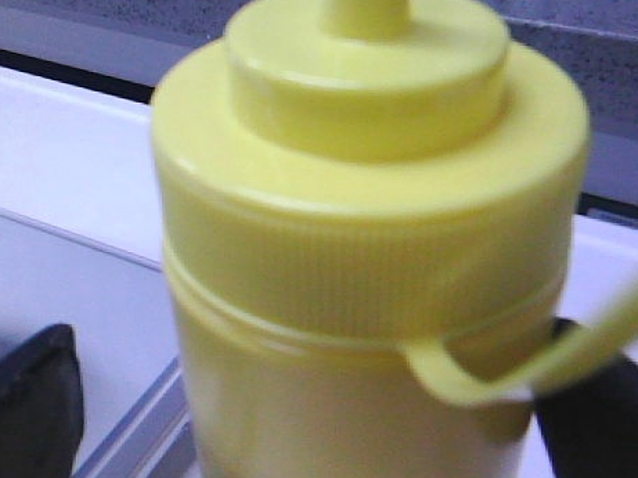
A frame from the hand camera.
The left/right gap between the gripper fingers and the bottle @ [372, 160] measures 0.5 cm to the right.
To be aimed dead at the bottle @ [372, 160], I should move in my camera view up.
